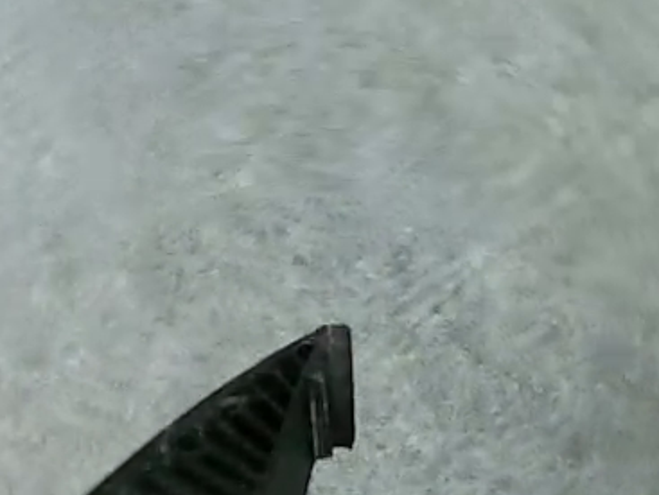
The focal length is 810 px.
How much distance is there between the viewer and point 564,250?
27.5cm

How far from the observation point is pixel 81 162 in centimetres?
28.0

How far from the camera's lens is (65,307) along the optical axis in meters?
0.28

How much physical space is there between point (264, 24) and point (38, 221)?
0.10m

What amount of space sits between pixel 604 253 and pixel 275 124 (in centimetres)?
12.0

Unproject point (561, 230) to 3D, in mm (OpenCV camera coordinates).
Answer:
(79, -6, 275)

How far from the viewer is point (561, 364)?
278 mm

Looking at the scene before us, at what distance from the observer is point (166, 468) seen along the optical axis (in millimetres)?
99

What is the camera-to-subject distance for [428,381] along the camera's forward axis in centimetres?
28.0

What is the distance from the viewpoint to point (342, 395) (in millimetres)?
127

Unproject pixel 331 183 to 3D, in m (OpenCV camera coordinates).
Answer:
(0.001, -0.022, 0.277)

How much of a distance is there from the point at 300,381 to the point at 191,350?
0.17m

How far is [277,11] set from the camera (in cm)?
27.5

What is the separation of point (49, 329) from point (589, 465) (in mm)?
189

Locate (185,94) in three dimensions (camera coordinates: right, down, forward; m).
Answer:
(-0.048, -0.052, 0.278)

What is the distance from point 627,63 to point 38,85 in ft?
0.65

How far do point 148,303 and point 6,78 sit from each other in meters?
0.09

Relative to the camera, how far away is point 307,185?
0.28m
